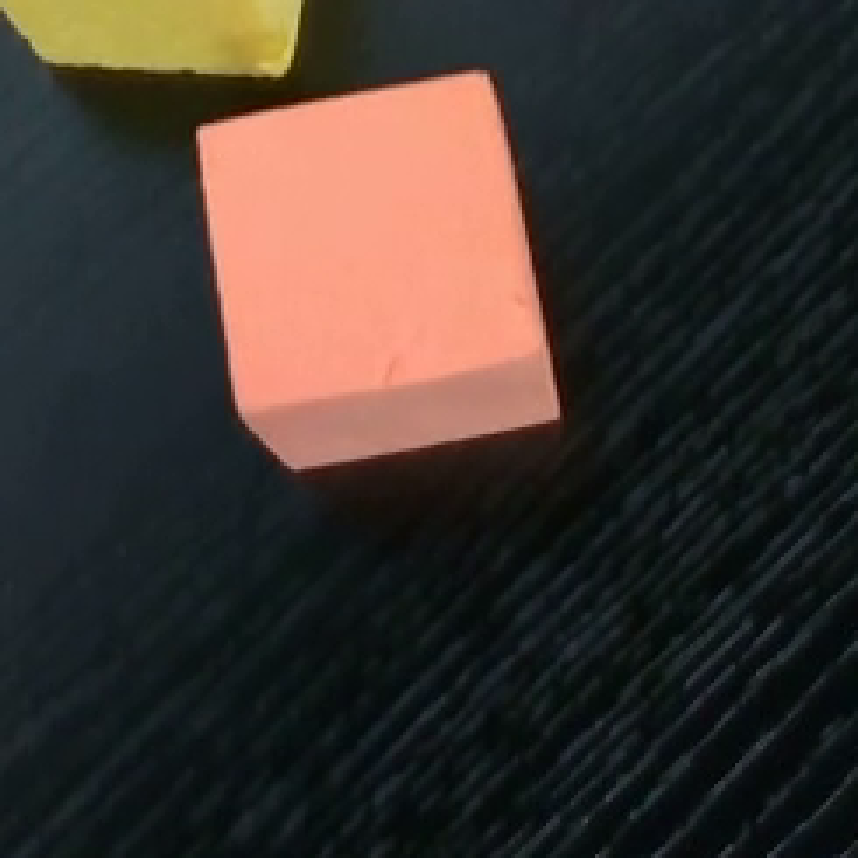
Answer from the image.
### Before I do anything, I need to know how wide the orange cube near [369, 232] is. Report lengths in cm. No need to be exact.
3 cm

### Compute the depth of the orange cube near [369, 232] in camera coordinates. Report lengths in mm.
239 mm

